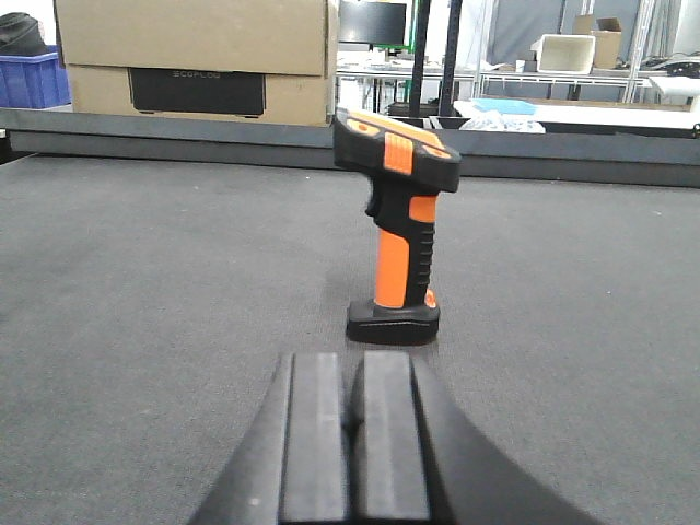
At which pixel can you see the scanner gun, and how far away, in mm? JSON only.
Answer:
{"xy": [396, 234], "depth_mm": 420}

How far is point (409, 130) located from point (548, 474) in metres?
0.244

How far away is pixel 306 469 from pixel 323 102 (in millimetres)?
999

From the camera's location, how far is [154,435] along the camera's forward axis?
33.8cm

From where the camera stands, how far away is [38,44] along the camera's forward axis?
1.830m

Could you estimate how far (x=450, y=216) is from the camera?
779mm

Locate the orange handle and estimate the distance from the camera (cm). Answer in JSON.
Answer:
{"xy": [393, 264], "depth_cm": 42.9}

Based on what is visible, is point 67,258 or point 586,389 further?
point 67,258

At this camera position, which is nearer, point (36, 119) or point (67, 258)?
point (67, 258)

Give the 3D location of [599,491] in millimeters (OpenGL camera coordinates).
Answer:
(141, -139, -310)

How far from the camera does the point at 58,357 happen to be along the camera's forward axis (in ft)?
1.355

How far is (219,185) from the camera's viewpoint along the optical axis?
88.5 centimetres

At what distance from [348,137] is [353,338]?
0.556ft

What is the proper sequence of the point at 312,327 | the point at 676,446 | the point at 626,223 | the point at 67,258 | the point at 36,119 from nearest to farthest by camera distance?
the point at 676,446 < the point at 312,327 < the point at 67,258 < the point at 626,223 < the point at 36,119

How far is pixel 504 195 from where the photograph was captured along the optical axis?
89.0 centimetres

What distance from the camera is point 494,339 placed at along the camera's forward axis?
1.514 ft

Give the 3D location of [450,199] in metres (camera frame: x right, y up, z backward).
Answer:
(0.158, 0.075, -0.859)

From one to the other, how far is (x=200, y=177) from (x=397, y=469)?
0.901 m

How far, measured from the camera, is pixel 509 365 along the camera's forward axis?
425mm
